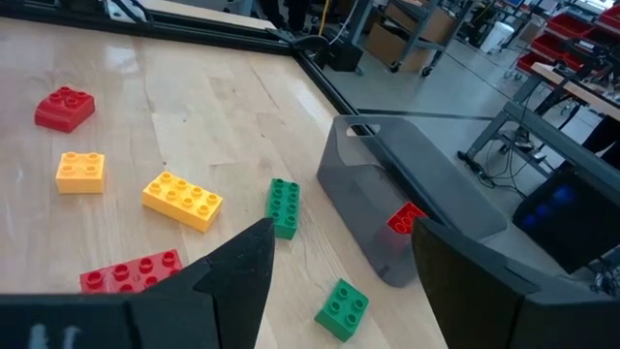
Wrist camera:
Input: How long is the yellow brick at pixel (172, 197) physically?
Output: 65 mm
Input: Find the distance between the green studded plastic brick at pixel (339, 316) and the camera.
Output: 256 mm
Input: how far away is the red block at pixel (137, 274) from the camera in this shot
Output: 225 mm
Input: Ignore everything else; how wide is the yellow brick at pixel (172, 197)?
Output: 34 mm
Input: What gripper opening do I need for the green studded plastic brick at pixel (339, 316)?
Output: 30 mm
